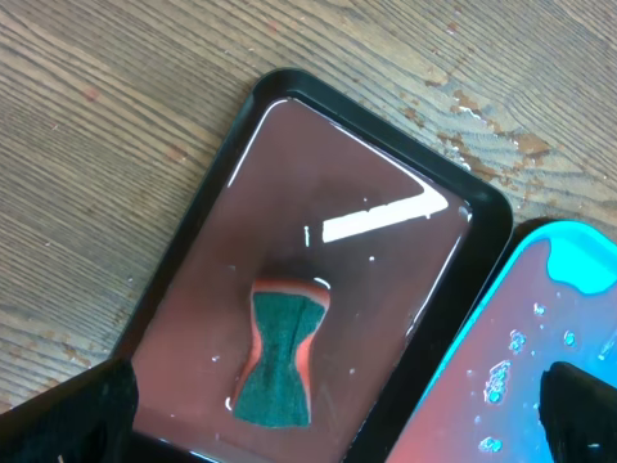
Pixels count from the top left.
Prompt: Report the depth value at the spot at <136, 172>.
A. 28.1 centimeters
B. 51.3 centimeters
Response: A.

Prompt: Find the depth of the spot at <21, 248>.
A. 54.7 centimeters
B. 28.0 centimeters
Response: B.

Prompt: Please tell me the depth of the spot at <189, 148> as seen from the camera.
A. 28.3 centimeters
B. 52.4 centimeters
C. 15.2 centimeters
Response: A.

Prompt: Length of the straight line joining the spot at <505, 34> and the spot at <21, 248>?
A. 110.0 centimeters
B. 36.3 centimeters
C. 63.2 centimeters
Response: B.

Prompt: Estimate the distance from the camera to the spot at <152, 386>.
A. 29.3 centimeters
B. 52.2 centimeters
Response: A.

